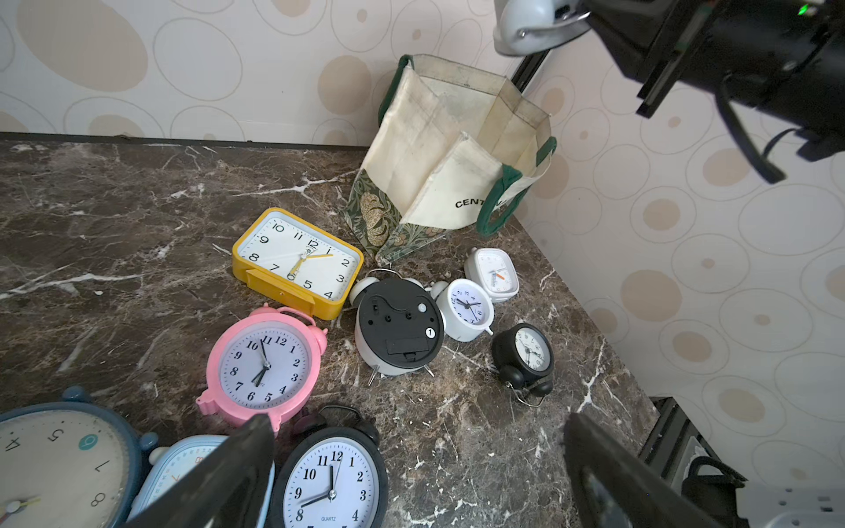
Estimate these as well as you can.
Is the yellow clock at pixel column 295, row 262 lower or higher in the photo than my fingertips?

Higher

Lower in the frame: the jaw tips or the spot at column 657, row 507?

The spot at column 657, row 507

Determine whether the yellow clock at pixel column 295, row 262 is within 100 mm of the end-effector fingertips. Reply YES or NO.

NO

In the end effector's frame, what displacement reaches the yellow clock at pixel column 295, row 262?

162 mm left; 87 mm down; 285 mm forward

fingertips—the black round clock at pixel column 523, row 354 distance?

Roughly 395 mm

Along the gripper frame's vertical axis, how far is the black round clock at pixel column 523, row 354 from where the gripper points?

230 mm down

